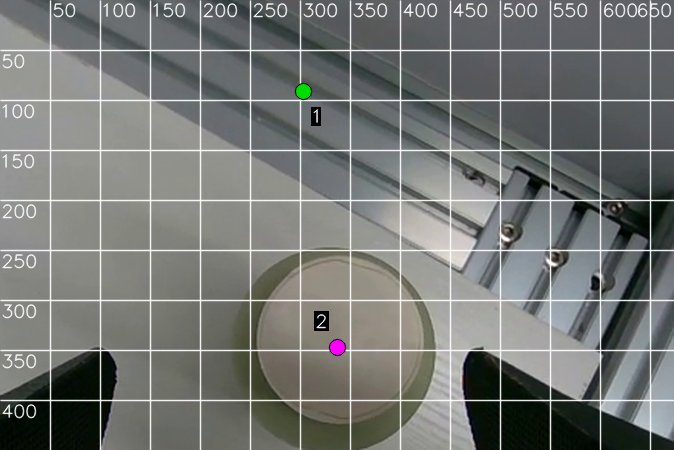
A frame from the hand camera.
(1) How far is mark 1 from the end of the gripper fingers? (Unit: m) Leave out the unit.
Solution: 0.254
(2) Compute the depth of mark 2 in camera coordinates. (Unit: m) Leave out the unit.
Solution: 0.163
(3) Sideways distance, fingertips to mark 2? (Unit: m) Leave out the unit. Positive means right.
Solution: 0.013
